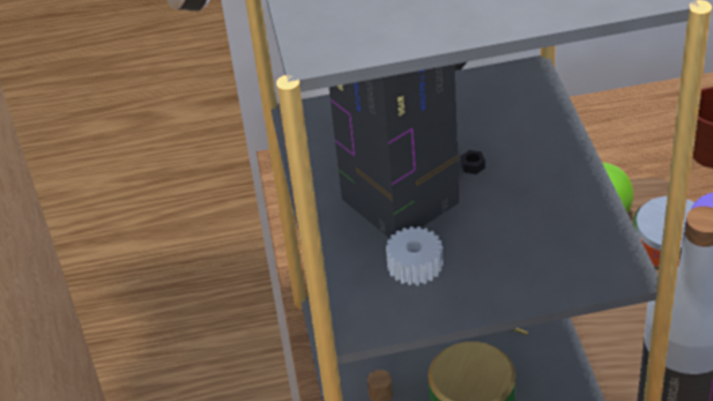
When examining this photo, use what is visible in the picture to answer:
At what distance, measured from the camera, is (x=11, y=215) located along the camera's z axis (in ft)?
4.703

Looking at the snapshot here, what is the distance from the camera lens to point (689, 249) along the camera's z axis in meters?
1.080

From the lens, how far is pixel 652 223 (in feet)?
4.701

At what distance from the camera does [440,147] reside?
3.495ft

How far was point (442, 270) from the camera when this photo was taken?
1072 millimetres

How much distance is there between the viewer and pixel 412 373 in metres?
1.345

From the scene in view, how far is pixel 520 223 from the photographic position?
1.103 meters

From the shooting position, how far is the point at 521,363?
1.343 m

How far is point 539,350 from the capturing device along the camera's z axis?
1.354 meters
